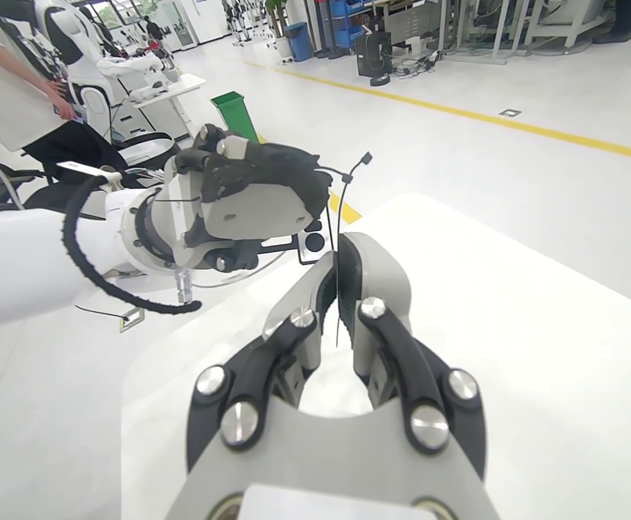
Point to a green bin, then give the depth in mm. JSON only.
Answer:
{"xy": [232, 115], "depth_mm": 2198}

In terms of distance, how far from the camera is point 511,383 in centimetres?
25.9

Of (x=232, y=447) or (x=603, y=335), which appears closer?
(x=232, y=447)

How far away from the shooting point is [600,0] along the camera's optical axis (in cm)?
195.8

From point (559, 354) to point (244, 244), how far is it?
14.07 inches

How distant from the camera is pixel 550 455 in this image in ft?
0.72

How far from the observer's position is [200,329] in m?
0.42

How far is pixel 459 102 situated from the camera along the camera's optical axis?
7.129ft

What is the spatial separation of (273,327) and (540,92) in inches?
121.99

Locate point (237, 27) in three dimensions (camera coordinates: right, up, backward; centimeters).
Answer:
(-156.5, 480.9, -505.1)

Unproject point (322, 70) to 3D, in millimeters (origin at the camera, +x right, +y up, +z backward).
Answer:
(123, 2993, -3765)

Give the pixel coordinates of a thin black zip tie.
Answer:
(337,235)

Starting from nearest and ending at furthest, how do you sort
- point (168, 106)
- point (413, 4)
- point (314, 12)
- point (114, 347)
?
1. point (114, 347)
2. point (168, 106)
3. point (413, 4)
4. point (314, 12)

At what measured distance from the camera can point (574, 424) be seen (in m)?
0.23

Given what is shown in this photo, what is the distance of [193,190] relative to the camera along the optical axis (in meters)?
0.14

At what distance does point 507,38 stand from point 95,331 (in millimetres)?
4733

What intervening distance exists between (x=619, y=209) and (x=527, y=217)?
15.90 inches

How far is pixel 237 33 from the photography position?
5.00 metres

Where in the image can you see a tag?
[366, 158]

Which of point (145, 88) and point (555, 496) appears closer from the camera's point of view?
point (555, 496)
